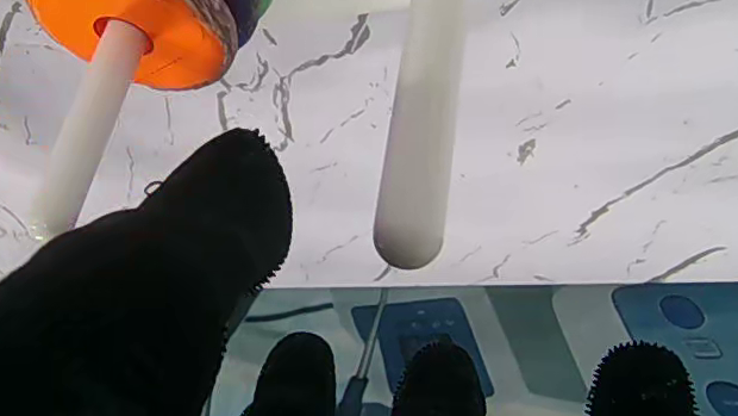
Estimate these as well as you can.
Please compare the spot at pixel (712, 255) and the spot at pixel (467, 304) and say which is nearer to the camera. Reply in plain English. Between the spot at pixel (712, 255) and the spot at pixel (467, 304), the one closer to the camera is the spot at pixel (712, 255).
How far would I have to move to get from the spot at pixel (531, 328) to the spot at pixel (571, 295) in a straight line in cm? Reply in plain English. The segment joining the spot at pixel (531, 328) and the spot at pixel (571, 295) has a length of 4.1cm.
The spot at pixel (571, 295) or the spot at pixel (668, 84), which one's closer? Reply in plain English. Of the spot at pixel (668, 84) and the spot at pixel (571, 295), the camera is closer to the spot at pixel (668, 84).
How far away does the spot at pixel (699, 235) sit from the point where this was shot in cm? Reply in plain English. The camera is separated from the spot at pixel (699, 235) by 27.5cm.
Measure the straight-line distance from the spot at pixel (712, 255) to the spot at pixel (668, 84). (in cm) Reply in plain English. A string stretched from the spot at pixel (712, 255) to the spot at pixel (668, 84) would measure 11.3cm.
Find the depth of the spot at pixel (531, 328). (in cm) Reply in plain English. From the viewpoint of this photo, the spot at pixel (531, 328) is 54.5cm away.
